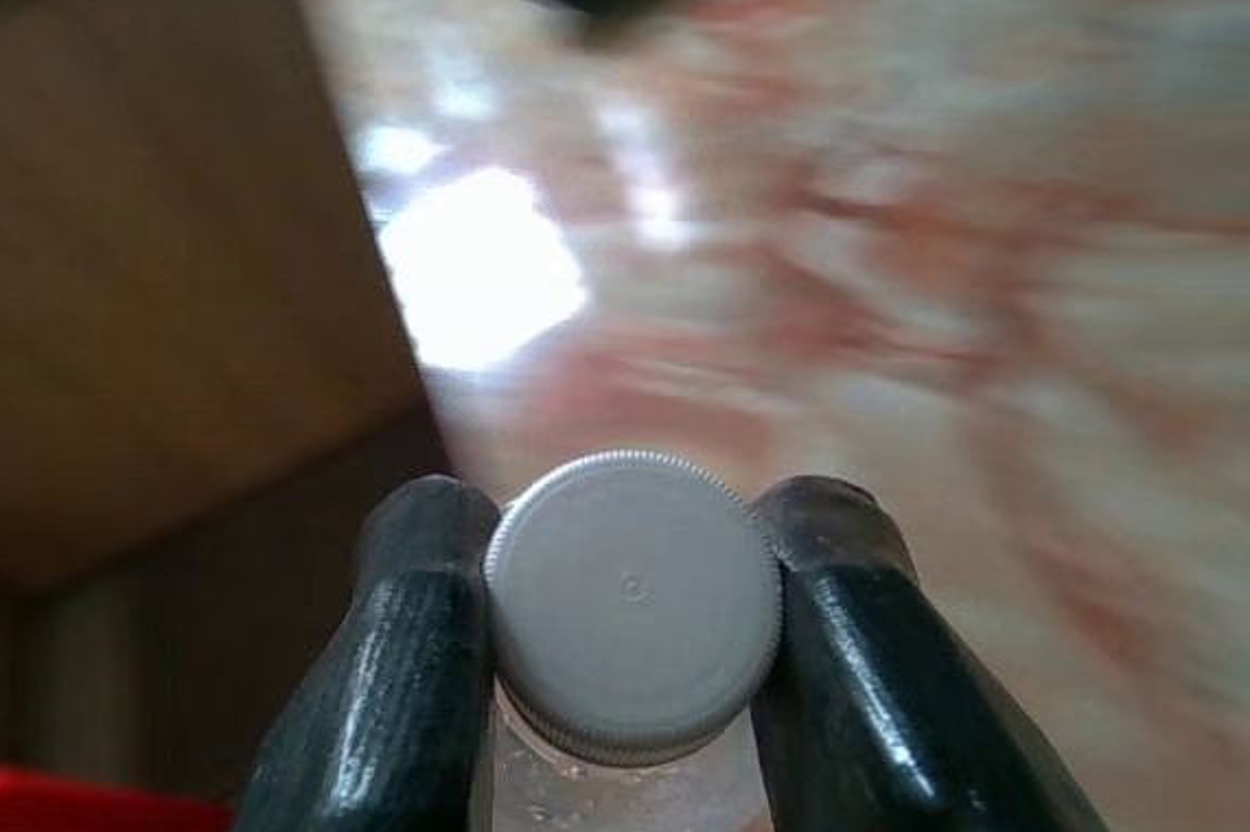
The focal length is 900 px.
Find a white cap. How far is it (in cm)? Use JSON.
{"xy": [629, 565], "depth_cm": 8.3}
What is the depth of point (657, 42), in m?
0.401
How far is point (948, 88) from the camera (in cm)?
32.2
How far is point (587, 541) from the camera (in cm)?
8.4
